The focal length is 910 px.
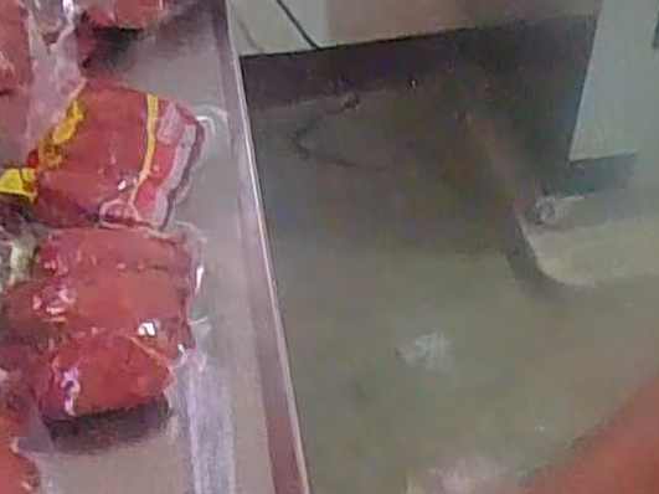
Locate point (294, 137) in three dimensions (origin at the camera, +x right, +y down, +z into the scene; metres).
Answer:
(-0.070, -0.220, 1.822)

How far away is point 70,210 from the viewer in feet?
1.699

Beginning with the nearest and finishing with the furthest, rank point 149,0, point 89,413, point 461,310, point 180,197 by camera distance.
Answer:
1. point 89,413
2. point 180,197
3. point 149,0
4. point 461,310

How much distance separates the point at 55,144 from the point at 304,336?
3.143 feet

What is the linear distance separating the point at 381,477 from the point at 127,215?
0.899 m

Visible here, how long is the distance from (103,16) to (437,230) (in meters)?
1.399

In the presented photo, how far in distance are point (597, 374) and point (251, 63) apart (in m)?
0.891

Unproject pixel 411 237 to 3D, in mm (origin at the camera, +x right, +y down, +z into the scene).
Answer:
(181, -21, 2018)

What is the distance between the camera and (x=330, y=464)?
1.318 m

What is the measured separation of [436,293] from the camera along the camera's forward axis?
1573 millimetres

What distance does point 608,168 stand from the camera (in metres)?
1.494

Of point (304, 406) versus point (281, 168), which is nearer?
point (304, 406)

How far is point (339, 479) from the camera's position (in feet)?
4.305

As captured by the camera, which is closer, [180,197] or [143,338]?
[143,338]

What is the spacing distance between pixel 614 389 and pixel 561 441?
0.472 feet

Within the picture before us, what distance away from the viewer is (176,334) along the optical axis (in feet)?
1.502

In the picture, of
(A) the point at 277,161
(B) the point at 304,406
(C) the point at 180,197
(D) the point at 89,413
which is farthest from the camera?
(A) the point at 277,161

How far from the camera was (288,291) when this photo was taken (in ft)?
5.086

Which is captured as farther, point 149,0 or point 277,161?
point 277,161

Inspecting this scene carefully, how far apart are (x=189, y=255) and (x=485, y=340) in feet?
3.468

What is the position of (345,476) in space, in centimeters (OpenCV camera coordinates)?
(2.3, 33.1, 131.6)

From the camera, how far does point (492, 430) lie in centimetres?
142.2

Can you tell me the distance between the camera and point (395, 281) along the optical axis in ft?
5.255
